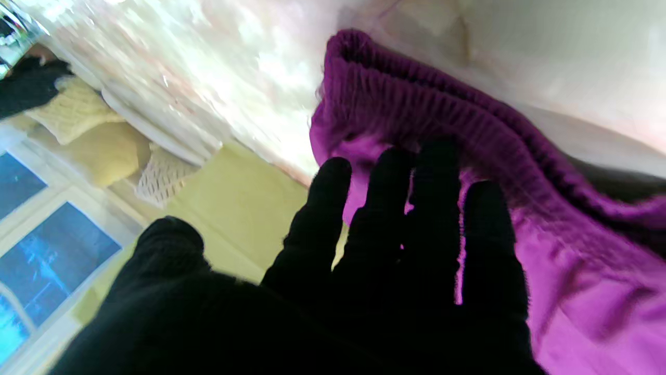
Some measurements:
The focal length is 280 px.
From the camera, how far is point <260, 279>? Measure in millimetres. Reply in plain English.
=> Point <260, 279> sits 335 mm from the camera.
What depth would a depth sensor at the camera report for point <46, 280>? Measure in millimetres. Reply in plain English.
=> Judging by eye, point <46, 280> is 688 mm from the camera.
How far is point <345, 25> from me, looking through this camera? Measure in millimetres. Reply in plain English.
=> Point <345, 25> is at a depth of 115 mm.
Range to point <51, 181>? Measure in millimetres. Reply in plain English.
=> From the lens, point <51, 181> is about 810 mm away.
